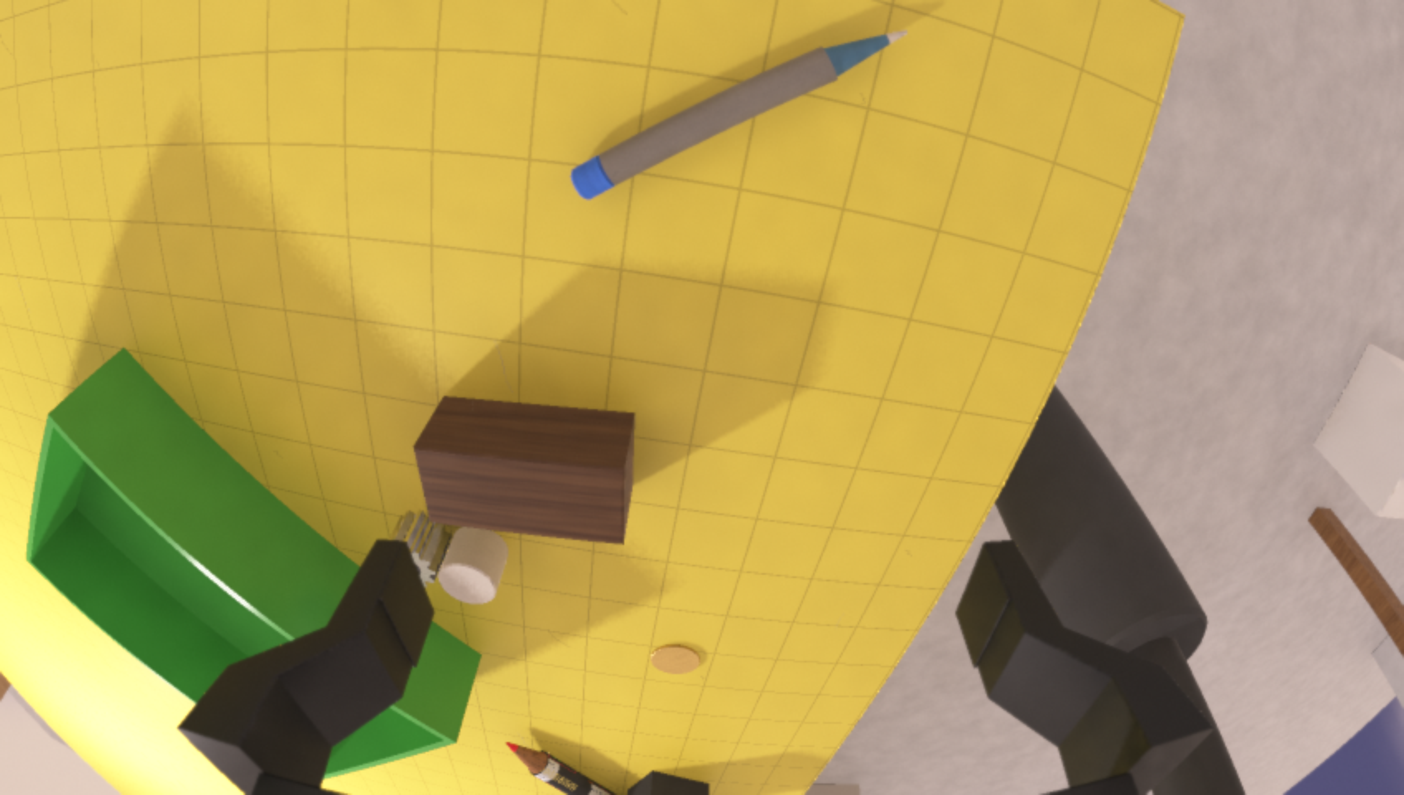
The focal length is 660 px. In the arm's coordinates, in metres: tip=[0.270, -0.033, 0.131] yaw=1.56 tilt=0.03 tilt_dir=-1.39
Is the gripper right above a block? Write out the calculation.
Block: pixel (528, 469)
Going straight down, the gripper lands at: (705, 318)
Error right in the image ~ -0.056 m
Error up in the image ~ -0.038 m
Image right, in the arm's axes = (cos(yaw), sin(yaw)) = (cos(1.56), sin(1.56)) = (0.011, 1.000)
Image up, in the arm's axes = (-sin(yaw), cos(yaw)) = (-1.000, 0.011)
Move = error right * image right + error up * image up = -0.056 * (0.011, 1.000) + (-0.038) * (-1.000, 0.011) = (0.037, -0.056) m
Target = tip + move = (0.270, -0.033) + (0.037, -0.056) = (0.307, -0.089) m
Length of the move = sqrt(0.037**2 + (-0.056)**2) = 0.067 m
Lined up (within 0.02 m)? 0.067 >= 0.02, so no
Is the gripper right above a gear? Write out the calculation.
Gear: pixel (423, 542)
Going straight down, the gripper lands at: (705, 318)
Error right in the image ~ -0.114 m
Error up in the image ~ -0.092 m
Image right, in the arm's axes = (cos(yaw), sin(yaw)) = (cos(1.56), sin(1.56)) = (0.011, 1.000)
Image up, in the arm's axes = (-sin(yaw), cos(yaw)) = (-1.000, 0.011)
Move = error right * image right + error up * image up = -0.114 * (0.011, 1.000) + (-0.092) * (-1.000, 0.011) = (0.091, -0.115) m
Target = tip + move = (0.270, -0.033) + (0.091, -0.115) = (0.361, -0.148) m
Length of the move = sqrt(0.091**2 + (-0.115)**2) = 0.147 m
Lined up (within 0.02 m)? 0.147 >= 0.02, so no
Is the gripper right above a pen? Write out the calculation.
Pen: pixel (722, 113)
Going straight down, the gripper lands at: (705, 318)
Error right in the image ~ 0.004 m
Error up in the image ~ 0.067 m
Image right, in the arm's axes = (cos(yaw), sin(yaw)) = (cos(1.56), sin(1.56)) = (0.011, 1.000)
Image up, in the arm's axes = (-sin(yaw), cos(yaw)) = (-1.000, 0.011)
Move = error right * image right + error up * image up = 0.004 * (0.011, 1.000) + 0.067 * (-1.000, 0.011) = (-0.067, 0.005) m
Target = tip + move = (0.270, -0.033) + (-0.067, 0.005) = (0.203, -0.028) m
Length of the move = sqrt((-0.067)**2 + 0.005**2) = 0.067 m
Lined up (within 0.02 m)? 0.067 >= 0.02, so no
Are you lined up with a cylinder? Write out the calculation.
Cylinder: pixel (474, 565)
Going straight down, the gripper lands at: (705, 318)
Error right in the image ~ -0.091 m
Error up in the image ~ -0.098 m
Image right, in the arm's axes = (cos(yaw), sin(yaw)) = (cos(1.56), sin(1.56)) = (0.011, 1.000)
Image up, in the arm's axes = (-sin(yaw), cos(yaw)) = (-1.000, 0.011)
Move = error right * image right + error up * image up = -0.091 * (0.011, 1.000) + (-0.098) * (-1.000, 0.011) = (0.097, -0.092) m
Target = tip + move = (0.270, -0.033) + (0.097, -0.092) = (0.367, -0.125) m
Length of the move = sqrt(0.097**2 + (-0.092)**2) = 0.134 m
Lined up (within 0.02 m)? 0.134 >= 0.02, so no
